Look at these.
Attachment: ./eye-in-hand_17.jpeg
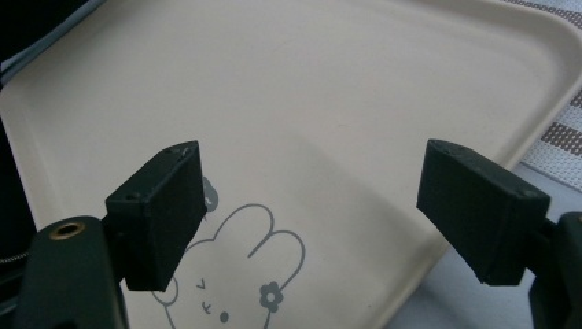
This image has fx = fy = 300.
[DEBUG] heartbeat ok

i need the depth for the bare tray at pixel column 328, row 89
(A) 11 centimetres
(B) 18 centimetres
(B)
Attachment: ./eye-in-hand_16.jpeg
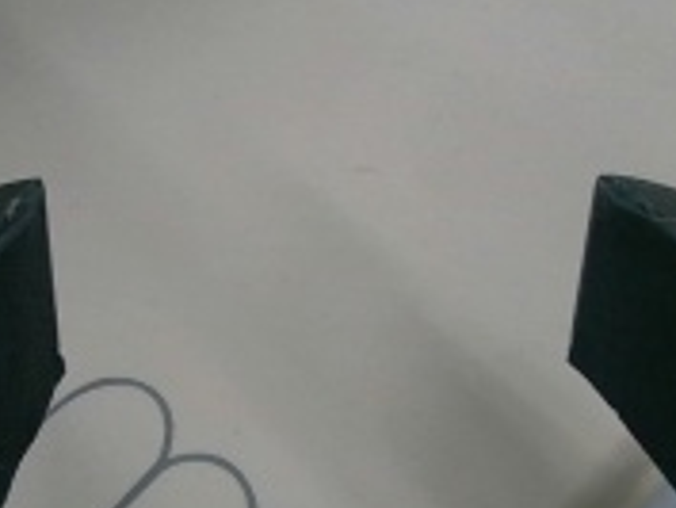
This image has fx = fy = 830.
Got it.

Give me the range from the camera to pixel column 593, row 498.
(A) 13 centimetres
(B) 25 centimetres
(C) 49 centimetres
(A)
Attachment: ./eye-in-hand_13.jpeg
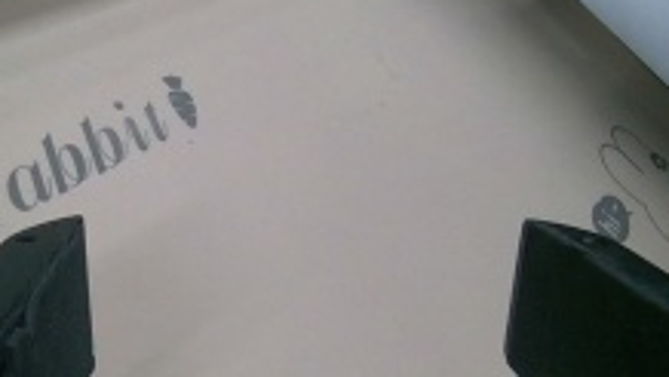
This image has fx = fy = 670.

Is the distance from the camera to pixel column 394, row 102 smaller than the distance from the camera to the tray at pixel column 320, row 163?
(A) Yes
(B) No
(B)
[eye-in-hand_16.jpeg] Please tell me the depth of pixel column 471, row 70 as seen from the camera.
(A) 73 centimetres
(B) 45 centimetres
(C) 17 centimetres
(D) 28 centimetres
(C)
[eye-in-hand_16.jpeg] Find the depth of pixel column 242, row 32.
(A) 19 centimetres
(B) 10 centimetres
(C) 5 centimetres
(A)
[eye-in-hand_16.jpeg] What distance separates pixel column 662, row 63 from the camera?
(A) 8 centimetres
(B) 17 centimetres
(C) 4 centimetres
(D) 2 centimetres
(B)
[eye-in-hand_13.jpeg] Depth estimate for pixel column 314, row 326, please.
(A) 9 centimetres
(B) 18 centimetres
(B)
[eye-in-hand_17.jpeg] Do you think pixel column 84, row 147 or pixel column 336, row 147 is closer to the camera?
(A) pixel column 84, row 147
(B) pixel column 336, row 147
(B)
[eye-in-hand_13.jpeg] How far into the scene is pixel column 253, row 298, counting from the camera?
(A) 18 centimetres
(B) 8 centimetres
(A)
